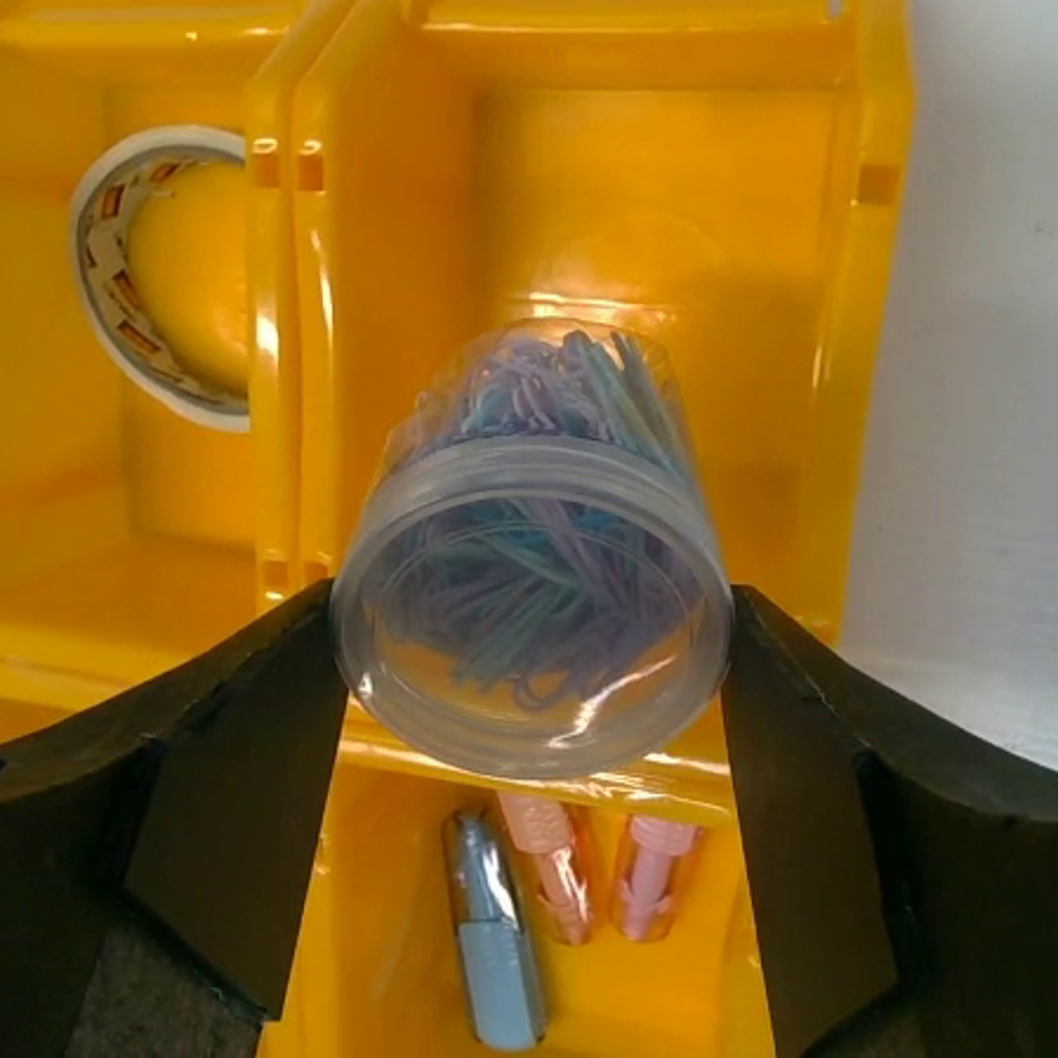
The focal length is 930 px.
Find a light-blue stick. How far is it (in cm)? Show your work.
Location: (493, 953)
Edges: (459, 938), (528, 926)
Size in pixels = √((528 - 459)² + (938 - 926)²) = 70 px
Actual size ≈ 2.3 cm
Distance = focal length × actual size / size in pixels = 930 × 2.3 / 70 = 30.6 cm
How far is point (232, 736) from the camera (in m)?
0.101
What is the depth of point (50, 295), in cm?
26.6
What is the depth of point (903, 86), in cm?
16.6
